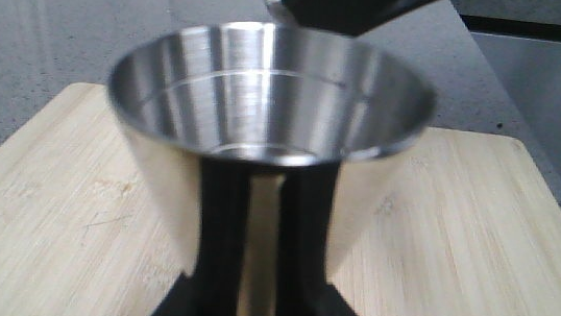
Input: To center the steel jigger on the gripper's axis, what sideways and vertical motion is required?
Output: 0.4 centimeters to the right and 4.1 centimeters up
Input: Please say whether the wooden board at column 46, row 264 lies to the right of the robot's hand.
Output: no
Input: How far forward of the tool tip is the wooden board, along the tool axis?
Output: roughly 7.4 centimeters
Input: How far back from the lens is the steel jigger?
Output: roughly 9.9 centimeters
